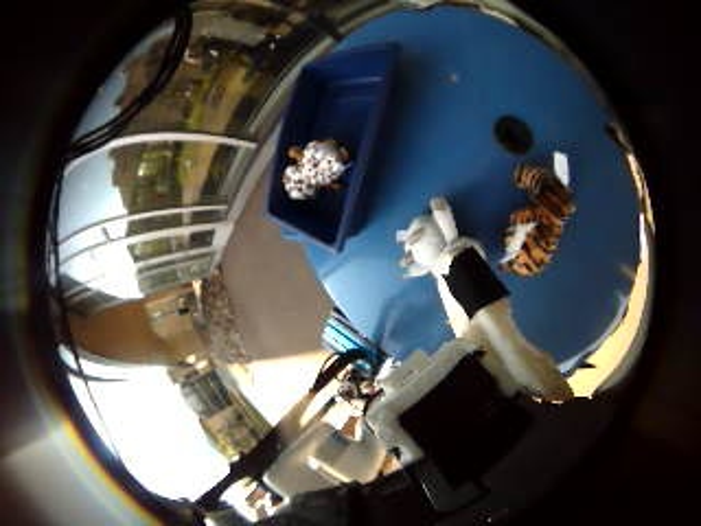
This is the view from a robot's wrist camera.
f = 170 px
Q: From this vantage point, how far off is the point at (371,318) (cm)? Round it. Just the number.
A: 39
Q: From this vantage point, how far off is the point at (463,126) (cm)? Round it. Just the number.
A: 20
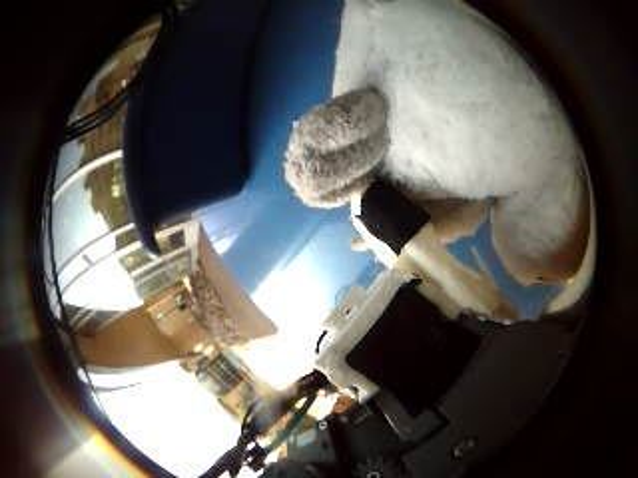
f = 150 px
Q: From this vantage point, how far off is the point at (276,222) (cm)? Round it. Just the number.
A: 13
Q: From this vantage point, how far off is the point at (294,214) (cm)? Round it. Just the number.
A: 11
